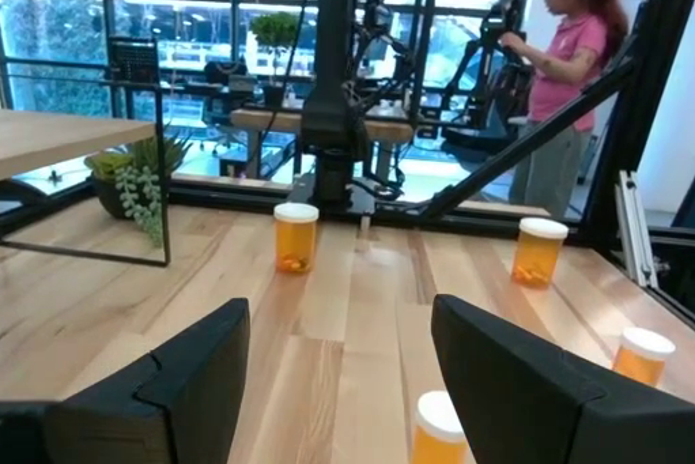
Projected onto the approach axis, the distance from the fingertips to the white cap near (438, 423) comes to 5.7 centimetres.
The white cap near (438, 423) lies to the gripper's right.
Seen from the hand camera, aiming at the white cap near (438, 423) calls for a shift down.
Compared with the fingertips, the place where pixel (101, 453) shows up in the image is lower.
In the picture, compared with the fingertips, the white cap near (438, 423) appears lower.
